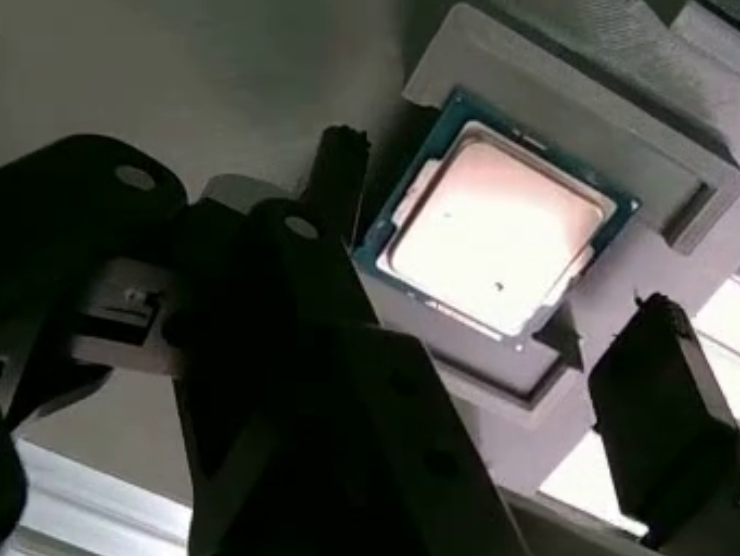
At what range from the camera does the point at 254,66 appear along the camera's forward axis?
14.9cm

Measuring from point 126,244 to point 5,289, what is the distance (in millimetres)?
18

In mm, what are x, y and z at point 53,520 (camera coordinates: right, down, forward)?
(-81, 62, 224)

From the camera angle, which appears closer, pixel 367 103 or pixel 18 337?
pixel 18 337

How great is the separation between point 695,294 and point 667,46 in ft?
0.165

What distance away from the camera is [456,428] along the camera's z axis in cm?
8.4

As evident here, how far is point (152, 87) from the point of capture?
153mm

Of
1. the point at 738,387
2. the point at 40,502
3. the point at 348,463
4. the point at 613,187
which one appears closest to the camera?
the point at 348,463

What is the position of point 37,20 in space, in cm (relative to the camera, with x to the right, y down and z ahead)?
(-5.5, -4.3, 14.9)

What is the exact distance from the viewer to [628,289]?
166 mm

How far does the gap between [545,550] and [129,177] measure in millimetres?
68

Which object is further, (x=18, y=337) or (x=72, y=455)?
(x=72, y=455)

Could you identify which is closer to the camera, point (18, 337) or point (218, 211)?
point (18, 337)

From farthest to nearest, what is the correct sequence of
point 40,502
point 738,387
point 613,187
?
point 40,502 → point 738,387 → point 613,187

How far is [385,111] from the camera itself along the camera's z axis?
151 millimetres

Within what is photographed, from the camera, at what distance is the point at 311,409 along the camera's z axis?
0.090 metres

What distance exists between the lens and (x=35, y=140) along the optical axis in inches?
6.31

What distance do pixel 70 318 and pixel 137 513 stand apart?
13.6cm

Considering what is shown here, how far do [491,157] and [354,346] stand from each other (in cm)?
6.1

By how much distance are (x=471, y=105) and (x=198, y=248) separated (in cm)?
5.4

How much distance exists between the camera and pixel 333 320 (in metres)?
0.097

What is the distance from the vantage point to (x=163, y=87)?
15.3 centimetres

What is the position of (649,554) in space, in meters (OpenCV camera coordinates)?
(0.030, 0.030, 0.090)
